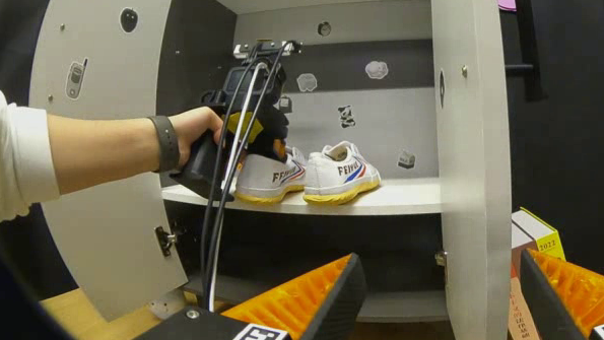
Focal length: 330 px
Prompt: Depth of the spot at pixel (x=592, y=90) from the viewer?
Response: 59.7 centimeters.

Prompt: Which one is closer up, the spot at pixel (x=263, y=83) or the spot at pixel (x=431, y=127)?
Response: The spot at pixel (x=263, y=83).

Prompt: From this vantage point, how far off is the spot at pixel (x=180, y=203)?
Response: 61.4 centimeters.

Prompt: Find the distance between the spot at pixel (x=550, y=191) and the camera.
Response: 68.9 centimeters.

